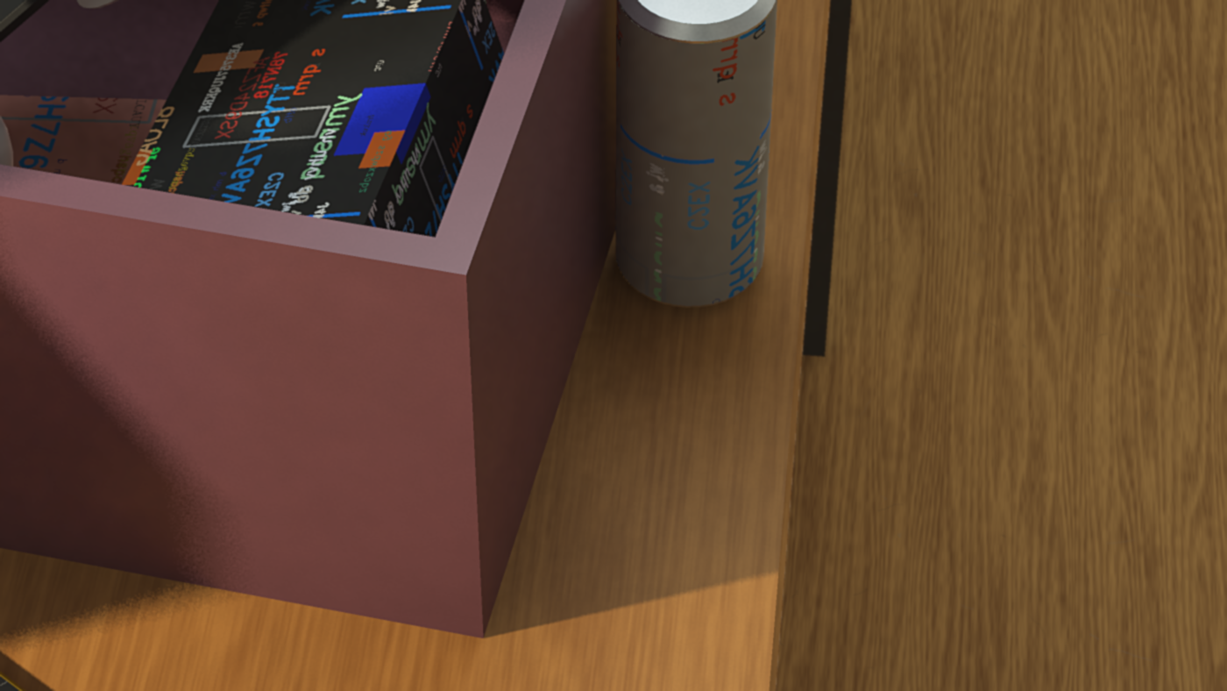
How far into the scene is the spot at (224, 230), counting from the camera?
Answer: approximately 3.0 feet
Please give distance of the spot at (1095, 631) from the spot at (126, 488).
Answer: approximately 3.5 feet
The spot at (1188, 275): less than 10 feet from camera? Yes or no?
Answer: yes
